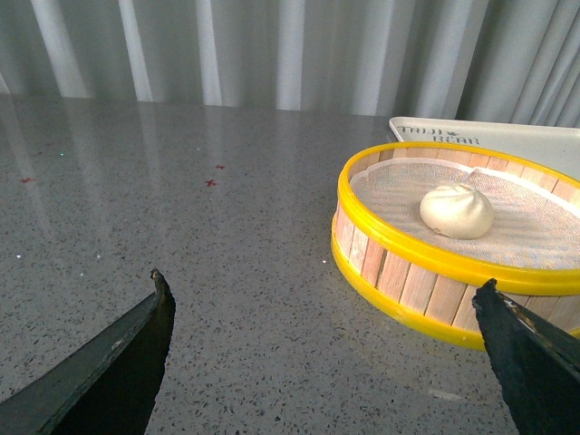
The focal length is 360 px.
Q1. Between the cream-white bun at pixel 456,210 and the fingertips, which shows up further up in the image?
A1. the cream-white bun at pixel 456,210

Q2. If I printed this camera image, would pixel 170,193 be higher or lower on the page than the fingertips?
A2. higher

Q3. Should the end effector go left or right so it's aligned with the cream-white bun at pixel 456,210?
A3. right

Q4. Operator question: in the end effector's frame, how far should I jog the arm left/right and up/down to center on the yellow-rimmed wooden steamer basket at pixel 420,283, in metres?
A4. right: 0.075m / down: 0.080m

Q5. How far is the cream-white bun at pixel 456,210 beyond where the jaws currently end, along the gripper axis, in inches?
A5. 7.0in

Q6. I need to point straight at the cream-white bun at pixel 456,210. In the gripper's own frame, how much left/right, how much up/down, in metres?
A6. right: 0.125m / down: 0.066m

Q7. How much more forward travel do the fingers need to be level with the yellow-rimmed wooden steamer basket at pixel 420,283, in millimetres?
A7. 104mm

